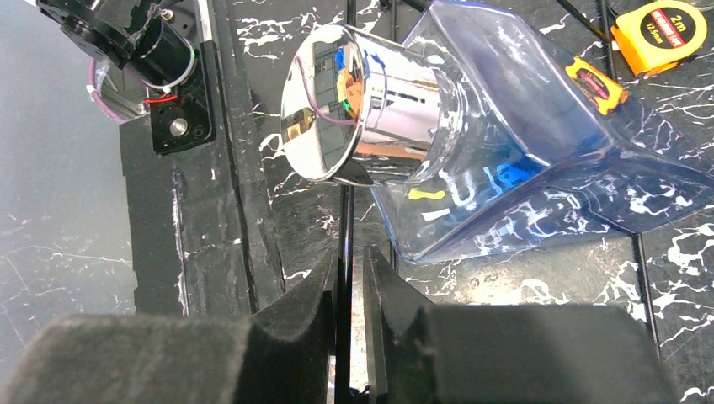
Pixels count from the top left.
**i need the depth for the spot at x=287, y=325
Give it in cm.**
7.2 cm

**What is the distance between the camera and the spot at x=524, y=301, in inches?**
11.5 in

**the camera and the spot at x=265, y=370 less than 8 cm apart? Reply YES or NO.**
YES

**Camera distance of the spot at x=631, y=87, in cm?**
31.4 cm

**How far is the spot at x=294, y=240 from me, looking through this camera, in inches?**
13.5 in

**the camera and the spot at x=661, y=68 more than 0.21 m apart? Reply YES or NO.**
YES

